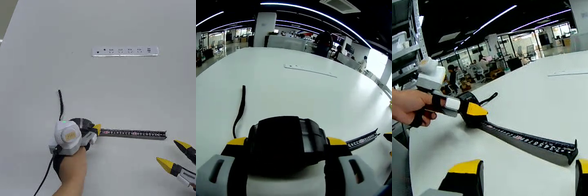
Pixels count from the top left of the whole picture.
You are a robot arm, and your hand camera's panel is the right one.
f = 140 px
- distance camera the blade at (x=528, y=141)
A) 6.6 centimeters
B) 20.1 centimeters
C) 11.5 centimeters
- B) 20.1 centimeters
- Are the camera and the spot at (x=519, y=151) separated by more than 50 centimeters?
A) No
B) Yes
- A) No
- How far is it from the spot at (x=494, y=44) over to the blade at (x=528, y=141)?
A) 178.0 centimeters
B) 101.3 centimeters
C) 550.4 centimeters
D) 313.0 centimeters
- C) 550.4 centimeters
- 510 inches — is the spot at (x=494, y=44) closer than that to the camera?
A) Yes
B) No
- A) Yes
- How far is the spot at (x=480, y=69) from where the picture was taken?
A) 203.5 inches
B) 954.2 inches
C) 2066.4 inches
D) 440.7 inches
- A) 203.5 inches
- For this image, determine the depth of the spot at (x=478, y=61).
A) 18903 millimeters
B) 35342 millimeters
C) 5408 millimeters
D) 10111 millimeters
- C) 5408 millimeters
